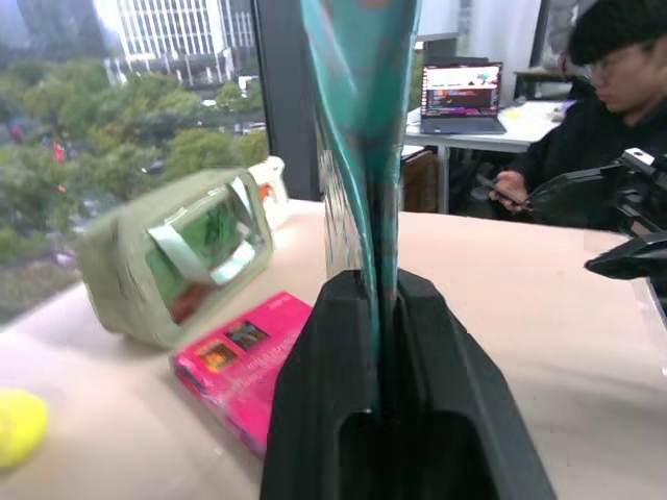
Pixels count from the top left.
Q1. How far apart, point to point, are the person at (616, 94) and point (109, 229) (inches)? Leave out the unit.
A1. 39.6

Q2. i need the depth for point (215, 339)
Use inches. Leave out the unit.
A2. 16.4

Q3. How distant is point (388, 311) from point (249, 200) (inches)? Leave out the unit.
A3. 19.4

Q4. If I'm looking through this camera, how far away is the person at (616, 94) (inches)? Leave out the unit.
A4. 34.4

Q5. Point (221, 331) is how far from point (168, 428) (inches)? Leave out the unit.
A5. 4.2

Q6. Work out how far point (168, 428) is from the camera's viewpoint. Use inches. Leave out the unit.
A6. 13.7

Q7. Roughly how far is point (215, 339) from point (371, 314) in the actual scene (inches)? Leave out the unit.
A7. 14.8

Q8. What is the depth value of point (221, 331) (inches)? Leave out the unit.
A8. 16.8

